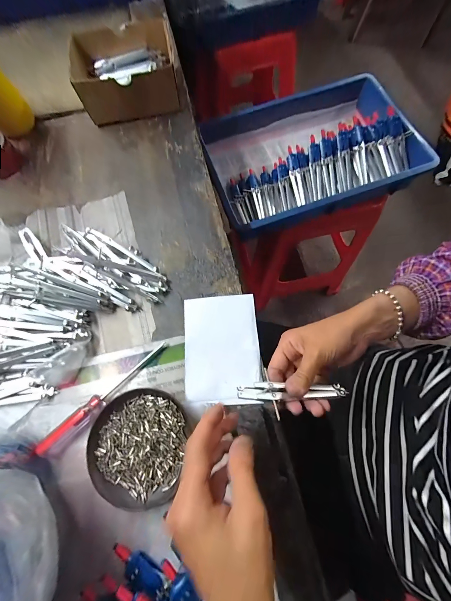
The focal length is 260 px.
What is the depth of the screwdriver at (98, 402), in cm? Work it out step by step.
Opposite edges: (38, 456), (167, 344)
True size across the view ≈ 20.6 cm
Size in pixels = √((167 - 38)² + (456 - 344)²) = 171 px
Depth = focal length · true size / size in pixels = 260 · 20.6 / 171 = 31.3 cm
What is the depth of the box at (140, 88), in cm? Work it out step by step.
Opposite edges: (70, 83), (173, 62)
True size across the view ≈ 17.9 cm
Size in pixels = √((173 - 70)² + (83 - 62)²) = 105 px
Depth = focal length · true size / size in pixels = 260 · 17.9 / 105 = 44.3 cm
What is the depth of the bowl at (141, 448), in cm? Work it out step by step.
Opposite edges: (138, 388), (138, 511)
True size across the view ≈ 14.0 cm
Size in pixels = 511 - 388 = 123 px
Depth = focal length · true size / size in pixels = 260 · 14.0 / 123 = 29.6 cm
